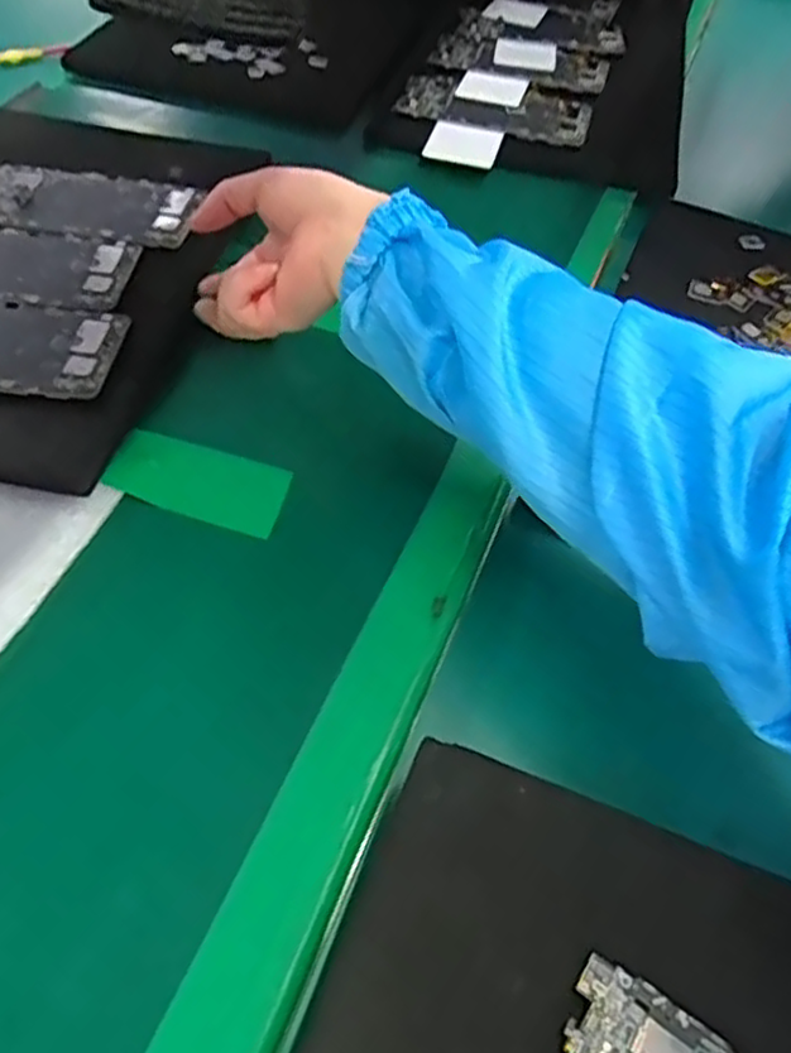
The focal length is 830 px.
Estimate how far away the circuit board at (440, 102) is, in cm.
69.6
